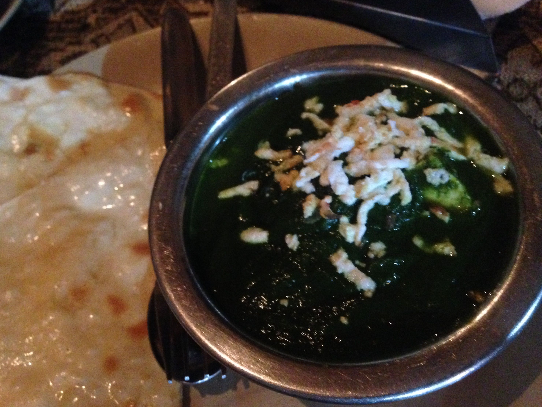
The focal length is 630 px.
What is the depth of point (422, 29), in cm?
27.5
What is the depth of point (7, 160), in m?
0.287
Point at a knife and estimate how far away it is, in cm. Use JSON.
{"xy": [180, 73], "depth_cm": 27.9}
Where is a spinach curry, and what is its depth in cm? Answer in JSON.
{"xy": [321, 234], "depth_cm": 21.8}
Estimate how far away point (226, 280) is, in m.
0.223
